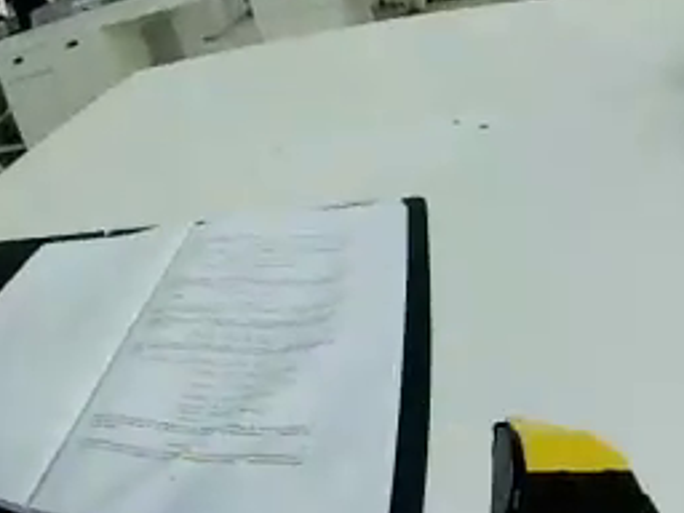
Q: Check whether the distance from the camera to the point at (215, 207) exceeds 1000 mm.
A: no
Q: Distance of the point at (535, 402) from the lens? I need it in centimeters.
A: 28.4
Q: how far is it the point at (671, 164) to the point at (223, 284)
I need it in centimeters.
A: 39.7
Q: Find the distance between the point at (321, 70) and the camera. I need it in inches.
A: 33.6
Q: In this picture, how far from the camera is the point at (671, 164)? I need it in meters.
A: 0.437
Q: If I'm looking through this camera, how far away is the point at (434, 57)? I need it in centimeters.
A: 80.3
